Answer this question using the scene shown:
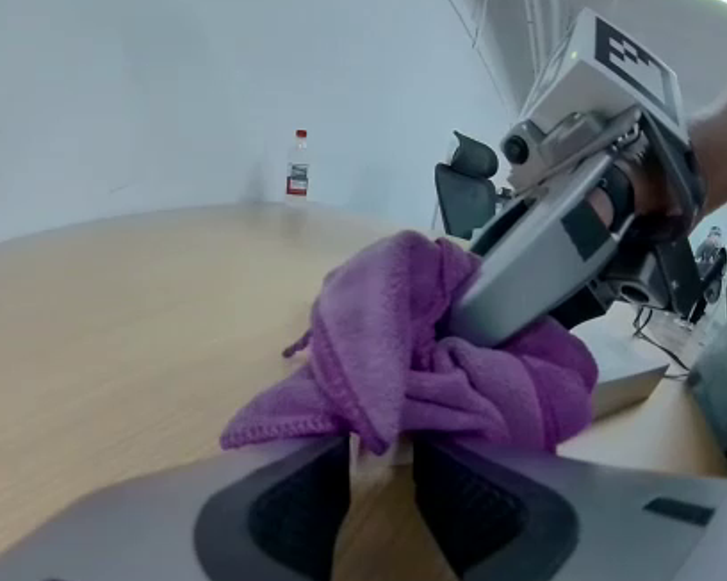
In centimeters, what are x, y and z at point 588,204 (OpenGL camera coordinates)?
(10.3, 4.0, -9.7)

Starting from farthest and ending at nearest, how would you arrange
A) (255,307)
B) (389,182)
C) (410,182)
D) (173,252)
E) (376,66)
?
(410,182) > (389,182) > (376,66) > (173,252) > (255,307)

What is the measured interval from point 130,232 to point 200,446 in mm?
500

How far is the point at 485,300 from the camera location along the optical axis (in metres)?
0.107

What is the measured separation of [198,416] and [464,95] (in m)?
2.530

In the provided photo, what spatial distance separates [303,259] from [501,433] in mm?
330

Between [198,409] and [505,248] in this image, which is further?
[198,409]

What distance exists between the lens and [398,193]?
1557 millimetres

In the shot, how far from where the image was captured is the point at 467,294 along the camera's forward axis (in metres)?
0.109

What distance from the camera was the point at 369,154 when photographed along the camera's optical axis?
122.3 centimetres

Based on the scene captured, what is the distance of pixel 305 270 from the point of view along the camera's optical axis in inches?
13.34

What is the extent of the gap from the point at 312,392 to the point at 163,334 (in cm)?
17.5

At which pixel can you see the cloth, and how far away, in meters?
(416, 353), 0.102 meters

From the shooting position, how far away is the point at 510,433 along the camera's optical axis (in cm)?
9.0

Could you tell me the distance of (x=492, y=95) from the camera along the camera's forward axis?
2316 millimetres

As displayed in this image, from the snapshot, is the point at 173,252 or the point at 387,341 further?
the point at 173,252

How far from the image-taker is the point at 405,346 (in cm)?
9.2

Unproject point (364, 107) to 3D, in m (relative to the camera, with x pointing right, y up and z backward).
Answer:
(-0.003, 0.823, -1.074)
